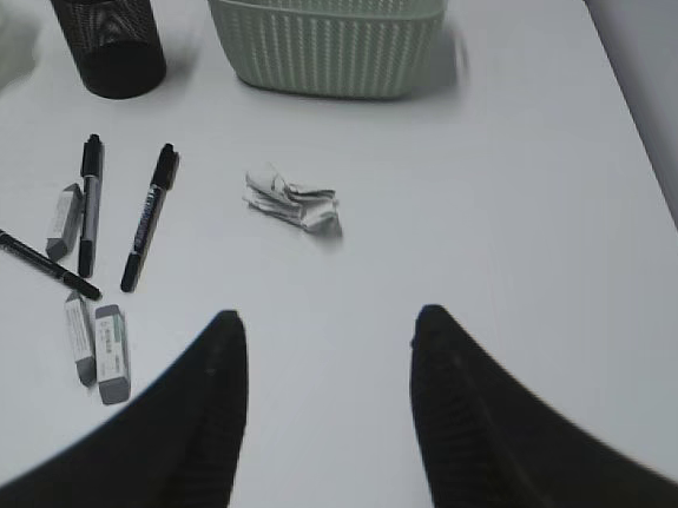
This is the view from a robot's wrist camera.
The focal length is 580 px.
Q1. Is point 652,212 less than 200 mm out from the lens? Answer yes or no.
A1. no

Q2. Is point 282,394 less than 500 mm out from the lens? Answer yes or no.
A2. yes

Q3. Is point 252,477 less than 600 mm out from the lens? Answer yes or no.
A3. yes

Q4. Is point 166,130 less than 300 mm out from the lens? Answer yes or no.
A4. no

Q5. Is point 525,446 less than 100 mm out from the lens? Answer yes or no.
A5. yes

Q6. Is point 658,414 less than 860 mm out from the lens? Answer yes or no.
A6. yes

